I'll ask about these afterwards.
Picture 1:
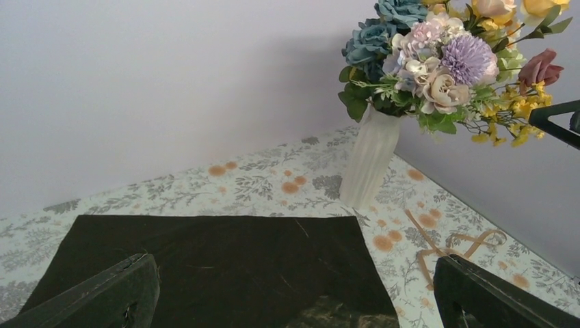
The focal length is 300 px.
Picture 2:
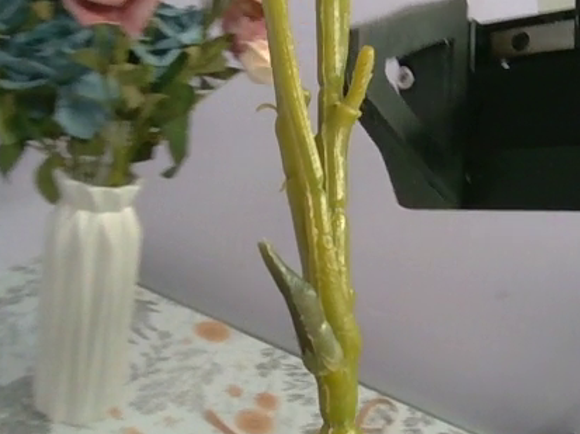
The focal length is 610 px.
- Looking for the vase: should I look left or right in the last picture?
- Left.
